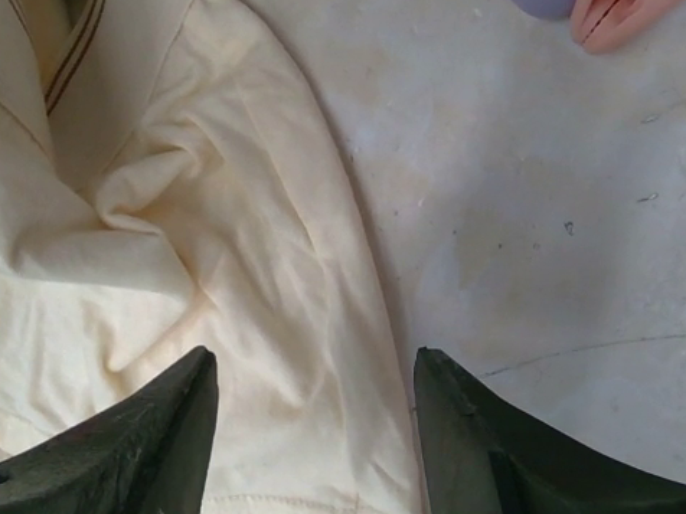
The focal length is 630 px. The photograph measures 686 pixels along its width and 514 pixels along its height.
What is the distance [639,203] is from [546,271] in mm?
26

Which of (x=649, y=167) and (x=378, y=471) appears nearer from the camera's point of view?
(x=649, y=167)

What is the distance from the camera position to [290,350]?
178 mm

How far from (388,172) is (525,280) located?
0.044 meters

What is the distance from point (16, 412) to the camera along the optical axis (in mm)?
229

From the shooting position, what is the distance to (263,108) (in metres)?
0.168

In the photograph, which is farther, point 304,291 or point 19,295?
point 19,295

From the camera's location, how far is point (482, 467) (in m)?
0.086

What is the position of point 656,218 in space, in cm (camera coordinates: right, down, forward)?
(7.1, -0.9, 14.2)

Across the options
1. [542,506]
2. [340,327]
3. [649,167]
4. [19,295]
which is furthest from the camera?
[19,295]

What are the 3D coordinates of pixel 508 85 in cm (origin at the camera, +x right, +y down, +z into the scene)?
(3.9, -4.1, 14.9)

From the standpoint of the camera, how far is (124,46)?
178 millimetres

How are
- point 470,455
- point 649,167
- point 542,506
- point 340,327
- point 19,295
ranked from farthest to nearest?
point 19,295
point 340,327
point 649,167
point 470,455
point 542,506

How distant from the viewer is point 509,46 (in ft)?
0.484

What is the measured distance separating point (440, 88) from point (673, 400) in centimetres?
9.4

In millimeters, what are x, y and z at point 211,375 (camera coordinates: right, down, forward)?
(-29, 26, 137)

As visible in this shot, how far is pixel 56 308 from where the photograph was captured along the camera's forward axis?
0.212m

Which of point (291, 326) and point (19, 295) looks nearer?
point (291, 326)

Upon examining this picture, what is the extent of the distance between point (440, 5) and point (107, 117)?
0.100 meters

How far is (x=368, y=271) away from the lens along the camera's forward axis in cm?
16.7

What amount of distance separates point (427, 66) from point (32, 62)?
10.0 centimetres

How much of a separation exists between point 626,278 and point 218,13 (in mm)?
126

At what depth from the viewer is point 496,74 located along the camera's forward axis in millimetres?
150
